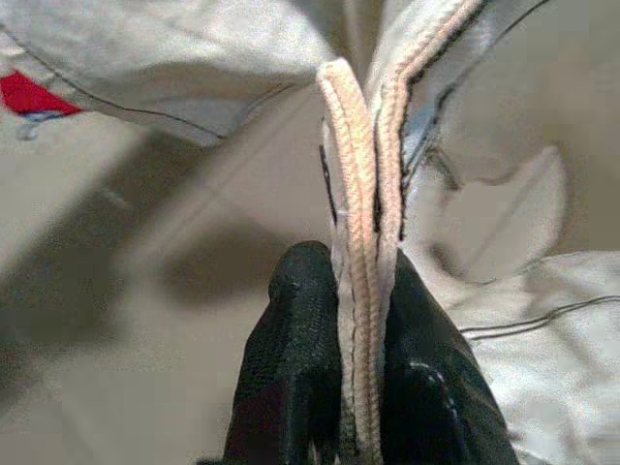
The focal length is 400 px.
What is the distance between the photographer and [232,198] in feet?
3.08

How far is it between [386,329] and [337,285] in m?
0.01

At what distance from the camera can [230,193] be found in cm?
94.5

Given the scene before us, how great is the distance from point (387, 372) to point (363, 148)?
0.03 meters

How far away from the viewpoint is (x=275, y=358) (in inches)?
2.30

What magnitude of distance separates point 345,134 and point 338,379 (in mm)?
37

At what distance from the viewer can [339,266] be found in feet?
0.21

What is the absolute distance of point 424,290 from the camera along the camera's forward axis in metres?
0.07

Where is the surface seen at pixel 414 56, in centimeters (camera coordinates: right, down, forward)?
(1.7, -2.9, 6.4)

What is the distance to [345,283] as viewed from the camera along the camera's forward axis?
62 mm

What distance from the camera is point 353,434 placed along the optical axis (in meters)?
0.06

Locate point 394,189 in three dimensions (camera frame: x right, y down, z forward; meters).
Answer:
(0.013, -0.006, 0.058)

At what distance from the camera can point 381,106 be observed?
6.0 cm

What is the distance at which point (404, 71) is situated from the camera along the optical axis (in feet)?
0.21

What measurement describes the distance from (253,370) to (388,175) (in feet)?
0.12

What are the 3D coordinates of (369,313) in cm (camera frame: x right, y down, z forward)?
(0.9, 1.2, 6.0)
